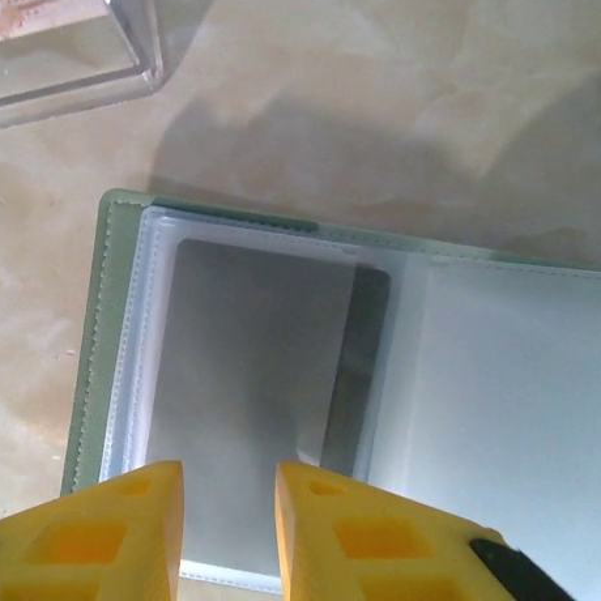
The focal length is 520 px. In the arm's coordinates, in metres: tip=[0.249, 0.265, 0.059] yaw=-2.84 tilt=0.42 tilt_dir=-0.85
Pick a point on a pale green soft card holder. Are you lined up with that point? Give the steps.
Pale green soft card holder: at (498, 397)
Where the gripper would land: (256, 422)
Offset right in the image ≈ 0.059 m
Offset up in the image ≈ 0.007 m
Image right, in the arm's axes = (cos(yaw), sin(yaw)) = (cos(-2.84), sin(-2.84)) = (-0.955, -0.297)
Image up, in the arm's axes = (-sin(yaw), cos(yaw)) = (0.297, -0.955)
Move = offset right × image right + offset up × image up = 0.059 × (-0.955, -0.297) + 0.007 × (0.297, -0.955) = (-0.054, -0.024) m
Target = tip + move = (0.249, 0.265) + (-0.054, -0.024) = (0.195, 0.241) m
Length of the move = √((-0.054)² + (-0.024)²) = 0.059 m
Lined up (within 0.02 m)? 0.059 ≥ 0.02, so no
